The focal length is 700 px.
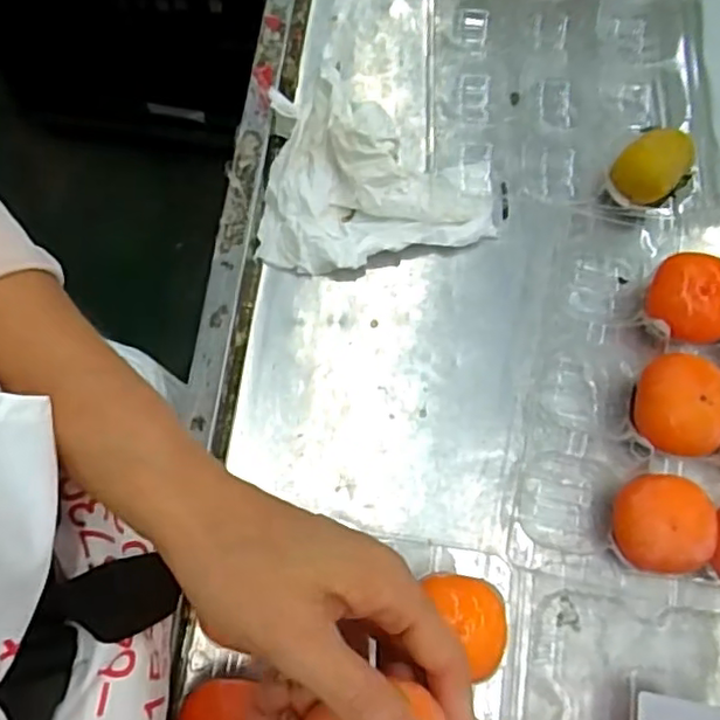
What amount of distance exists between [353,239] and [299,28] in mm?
157

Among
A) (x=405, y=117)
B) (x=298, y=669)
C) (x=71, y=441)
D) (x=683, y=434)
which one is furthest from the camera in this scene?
(x=405, y=117)

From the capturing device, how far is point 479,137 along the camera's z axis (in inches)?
18.27

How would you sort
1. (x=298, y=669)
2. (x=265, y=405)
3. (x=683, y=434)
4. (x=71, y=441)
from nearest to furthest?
1. (x=298, y=669)
2. (x=71, y=441)
3. (x=683, y=434)
4. (x=265, y=405)

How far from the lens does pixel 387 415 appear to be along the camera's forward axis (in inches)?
16.96

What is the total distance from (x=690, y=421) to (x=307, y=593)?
10.17 inches

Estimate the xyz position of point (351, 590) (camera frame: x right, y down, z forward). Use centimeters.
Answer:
(-0.3, 7.6, 22.9)

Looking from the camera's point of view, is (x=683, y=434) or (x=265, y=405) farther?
(x=265, y=405)

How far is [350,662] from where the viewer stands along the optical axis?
0.699 feet

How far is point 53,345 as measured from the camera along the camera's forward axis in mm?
253

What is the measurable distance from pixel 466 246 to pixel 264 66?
17.6cm

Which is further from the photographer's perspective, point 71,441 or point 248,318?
point 248,318

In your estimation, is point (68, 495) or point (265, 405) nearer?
point (68, 495)

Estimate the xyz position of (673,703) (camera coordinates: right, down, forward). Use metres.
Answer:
(0.163, 0.178, 0.363)

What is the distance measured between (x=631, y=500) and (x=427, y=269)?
18.6 centimetres

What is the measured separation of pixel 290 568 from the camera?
0.220 metres

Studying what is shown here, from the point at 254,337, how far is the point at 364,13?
0.251 meters

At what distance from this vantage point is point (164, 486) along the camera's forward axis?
8.99 inches

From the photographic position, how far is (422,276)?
1.487 feet

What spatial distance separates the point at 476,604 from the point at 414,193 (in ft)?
0.817

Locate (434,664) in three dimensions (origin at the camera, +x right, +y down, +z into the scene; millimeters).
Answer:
(26, 107, 246)

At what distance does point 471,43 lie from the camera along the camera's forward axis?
0.487 m

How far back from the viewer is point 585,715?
39.1 cm
